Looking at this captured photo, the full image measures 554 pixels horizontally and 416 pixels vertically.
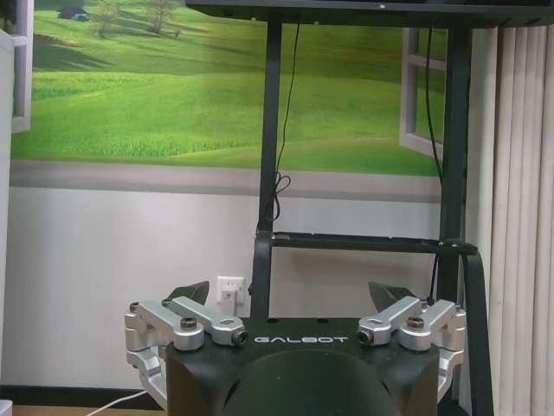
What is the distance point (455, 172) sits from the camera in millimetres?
933

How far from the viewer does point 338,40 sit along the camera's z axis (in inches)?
41.94

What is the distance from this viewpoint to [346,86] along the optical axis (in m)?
1.068

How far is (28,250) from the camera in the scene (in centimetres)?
106.2

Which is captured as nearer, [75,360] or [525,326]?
[525,326]

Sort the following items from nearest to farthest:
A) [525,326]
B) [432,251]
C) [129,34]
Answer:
1. [432,251]
2. [525,326]
3. [129,34]

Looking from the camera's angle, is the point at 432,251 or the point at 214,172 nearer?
the point at 432,251

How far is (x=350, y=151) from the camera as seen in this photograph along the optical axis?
1071mm

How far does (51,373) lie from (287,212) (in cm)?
91.1

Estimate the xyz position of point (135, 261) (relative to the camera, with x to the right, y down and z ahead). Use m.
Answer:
(-0.433, 0.159, 1.067)

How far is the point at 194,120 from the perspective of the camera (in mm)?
1062

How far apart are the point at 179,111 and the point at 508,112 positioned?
960 mm

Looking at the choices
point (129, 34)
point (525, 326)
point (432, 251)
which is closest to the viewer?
point (432, 251)

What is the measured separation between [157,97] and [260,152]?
366 millimetres

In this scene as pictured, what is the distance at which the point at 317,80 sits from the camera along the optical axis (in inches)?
42.00

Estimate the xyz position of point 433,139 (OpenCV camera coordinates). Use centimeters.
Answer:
(50.7, -22.7, 106.2)

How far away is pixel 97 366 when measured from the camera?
1.071 metres

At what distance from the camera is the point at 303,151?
1.070m

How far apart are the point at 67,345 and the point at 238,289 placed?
0.577m

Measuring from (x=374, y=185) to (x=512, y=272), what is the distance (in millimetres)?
449

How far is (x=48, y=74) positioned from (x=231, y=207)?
71.0 centimetres

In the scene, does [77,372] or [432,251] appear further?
[77,372]

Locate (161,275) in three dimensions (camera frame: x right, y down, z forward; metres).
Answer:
(-0.351, 0.203, 1.069)
